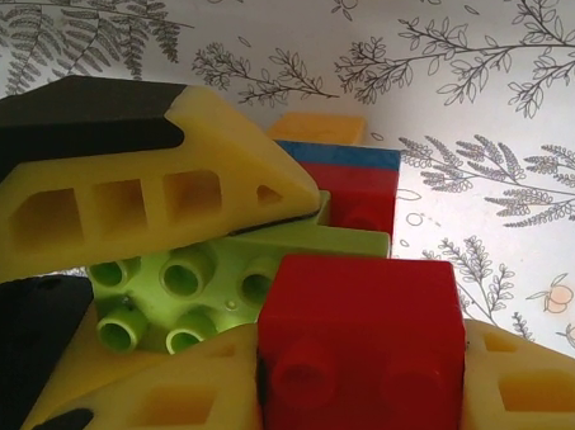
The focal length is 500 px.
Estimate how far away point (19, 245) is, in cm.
8.0
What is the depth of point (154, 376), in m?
0.072
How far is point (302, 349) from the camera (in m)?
0.074
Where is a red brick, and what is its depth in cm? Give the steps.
Position in the image: (361, 345)
Opposite edges: (260, 360), (463, 360)
Size in pixels = 463 − 260 = 203 px
Physical size ≈ 3.1 cm
Depth = focal length × physical size ÷ size in pixels = 500 × 3.1 ÷ 203 = 7.6 cm
